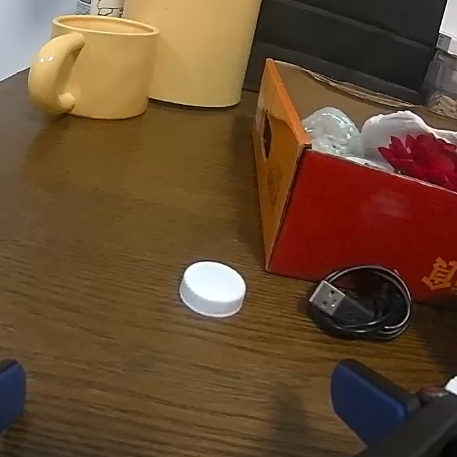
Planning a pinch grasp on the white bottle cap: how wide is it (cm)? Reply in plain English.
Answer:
The white bottle cap measures 3.0 cm across.
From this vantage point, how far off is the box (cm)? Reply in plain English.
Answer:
Judging by eye, the box is 22.4 cm from the camera.
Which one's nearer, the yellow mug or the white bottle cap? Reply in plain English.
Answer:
Looking at the yellow mug and the white bottle cap, the camera sits closer to the white bottle cap.
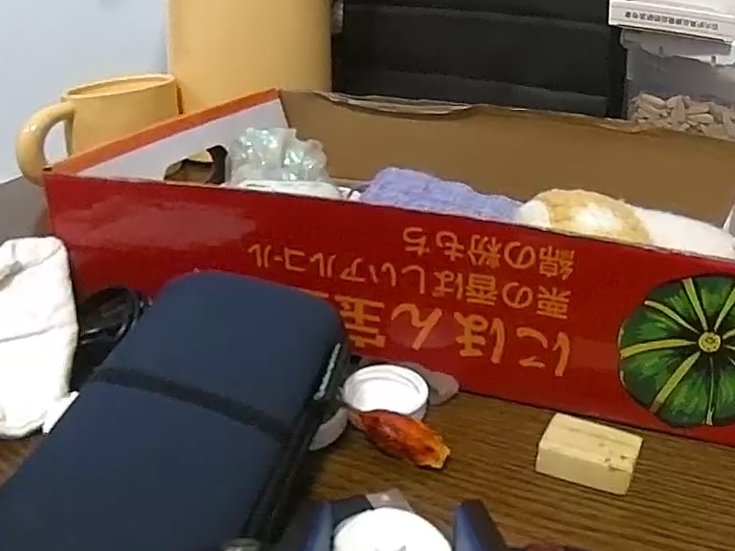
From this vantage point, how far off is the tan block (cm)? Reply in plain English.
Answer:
Judging by eye, the tan block is 21.9 cm from the camera.
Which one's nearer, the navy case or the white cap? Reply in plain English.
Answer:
Looking at the navy case and the white cap, the camera sits closer to the navy case.
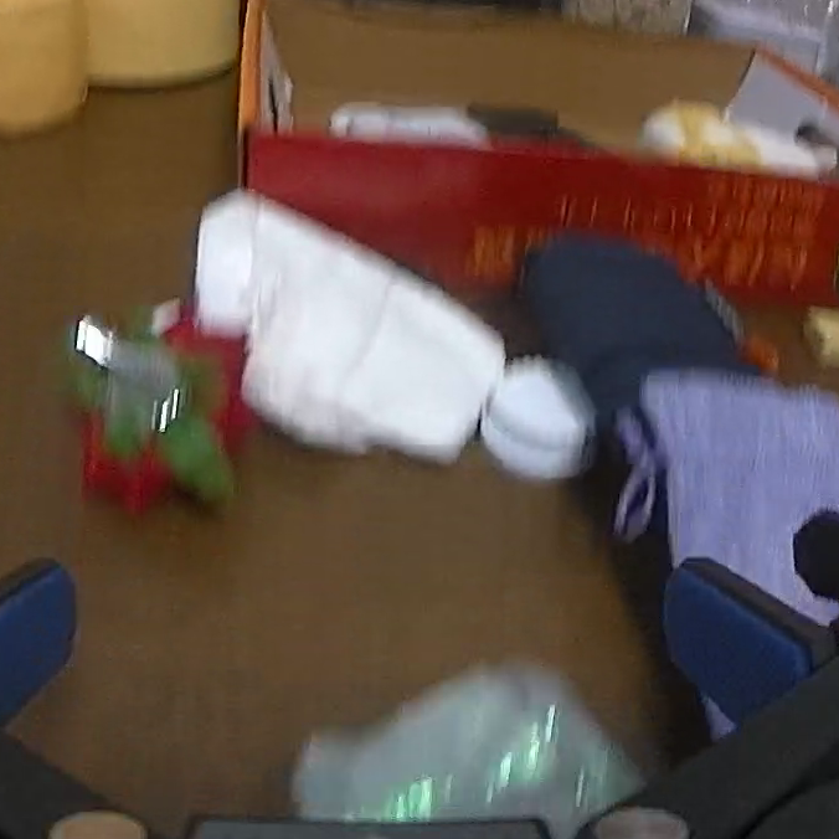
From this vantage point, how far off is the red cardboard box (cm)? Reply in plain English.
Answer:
Judging by eye, the red cardboard box is 34.4 cm from the camera.
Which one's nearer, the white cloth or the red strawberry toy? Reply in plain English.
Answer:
Looking at the white cloth and the red strawberry toy, the camera sits closer to the red strawberry toy.
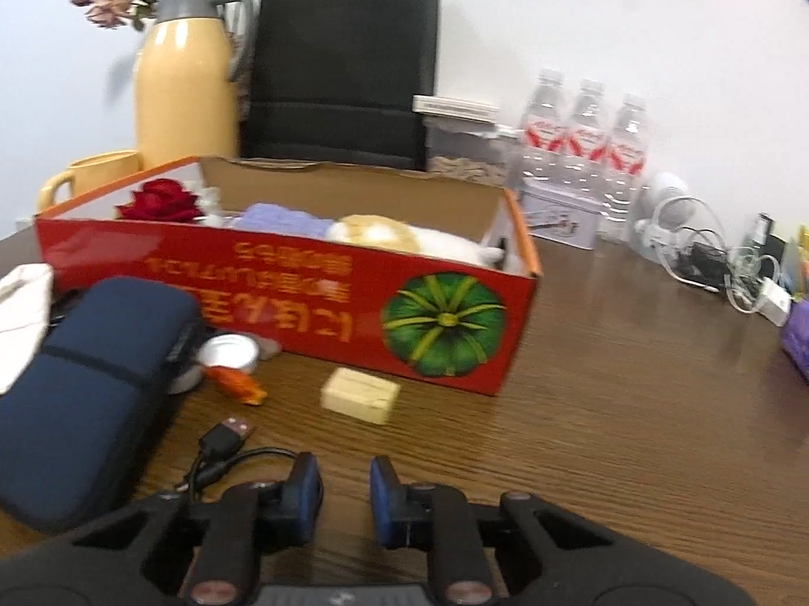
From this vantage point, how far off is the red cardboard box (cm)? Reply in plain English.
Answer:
Judging by eye, the red cardboard box is 22.4 cm from the camera.
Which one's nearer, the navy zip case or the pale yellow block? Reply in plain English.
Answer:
Looking at the navy zip case and the pale yellow block, the camera sits closer to the navy zip case.
